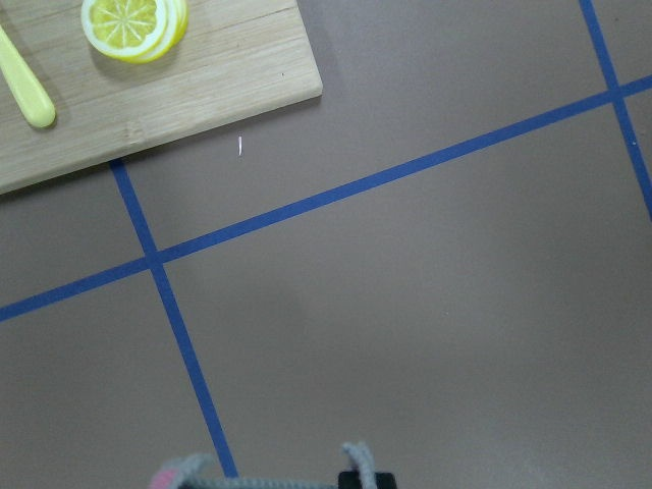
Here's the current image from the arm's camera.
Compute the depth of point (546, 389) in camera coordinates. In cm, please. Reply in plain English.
From where the picture was taken, point (546, 389) is about 38.0 cm away.
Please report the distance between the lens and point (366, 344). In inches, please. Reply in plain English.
Point (366, 344) appears at a camera distance of 14.6 in.
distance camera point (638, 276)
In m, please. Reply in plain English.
The distance from the camera to point (638, 276) is 0.383 m.
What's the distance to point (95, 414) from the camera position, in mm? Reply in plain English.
Point (95, 414) has a depth from the camera of 361 mm.
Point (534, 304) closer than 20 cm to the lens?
No.
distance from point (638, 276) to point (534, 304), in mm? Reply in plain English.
The straight-line distance between point (638, 276) and point (534, 304) is 90 mm.
